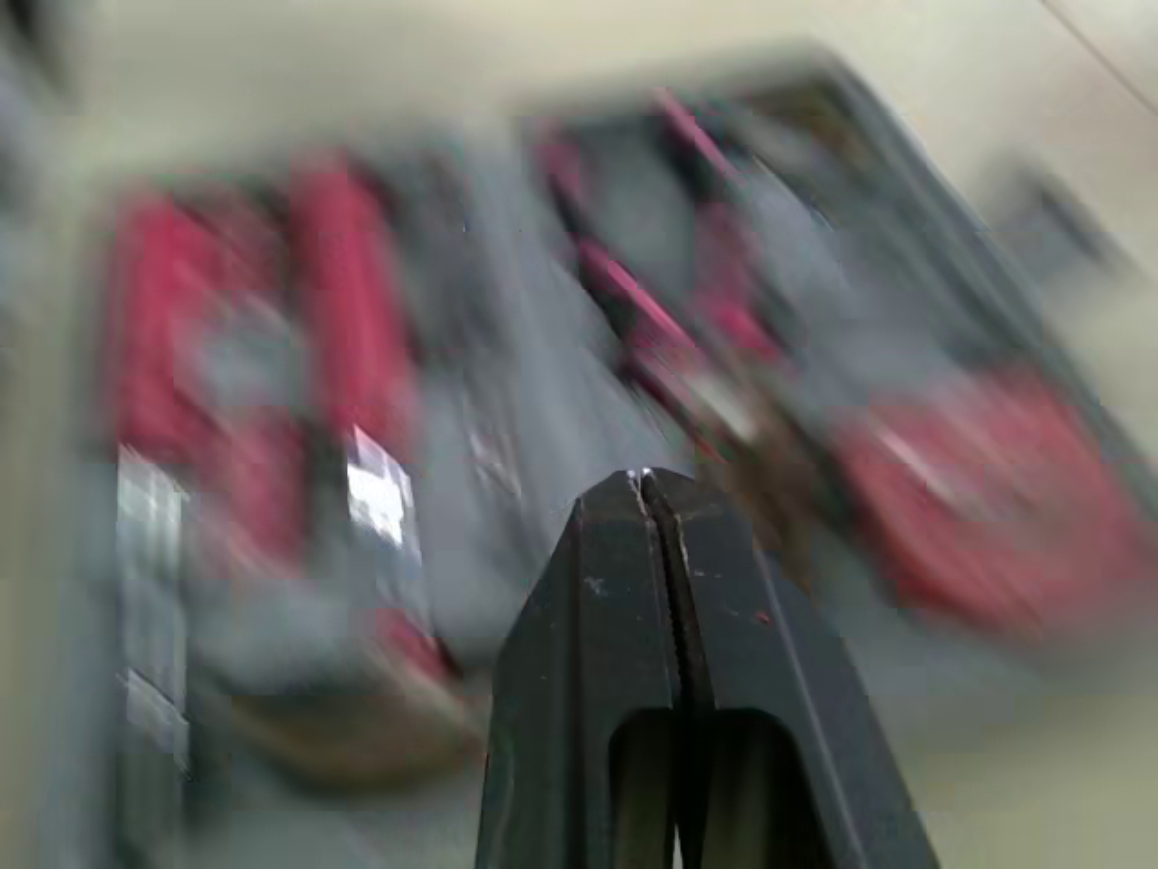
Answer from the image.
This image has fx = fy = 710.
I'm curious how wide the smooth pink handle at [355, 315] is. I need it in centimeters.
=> 2.5 centimeters
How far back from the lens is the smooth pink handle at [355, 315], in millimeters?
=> 184 millimeters
